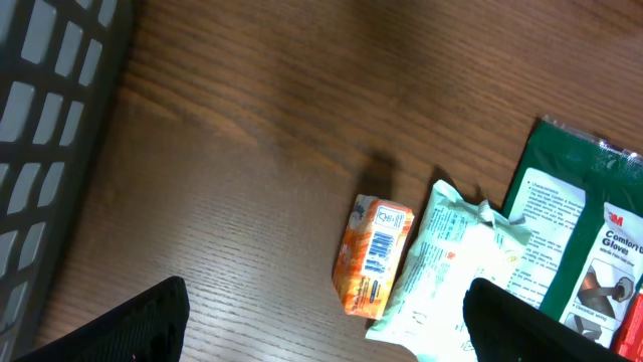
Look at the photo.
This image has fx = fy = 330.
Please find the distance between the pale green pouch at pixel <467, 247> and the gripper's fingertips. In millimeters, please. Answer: 174mm.
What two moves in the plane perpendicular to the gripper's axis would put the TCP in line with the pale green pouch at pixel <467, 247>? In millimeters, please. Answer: 104mm to the right, then 74mm down.
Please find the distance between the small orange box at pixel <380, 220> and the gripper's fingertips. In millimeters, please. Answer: 114mm.
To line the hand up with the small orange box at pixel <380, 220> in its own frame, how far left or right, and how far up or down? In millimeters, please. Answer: 35mm to the right, then 40mm down.
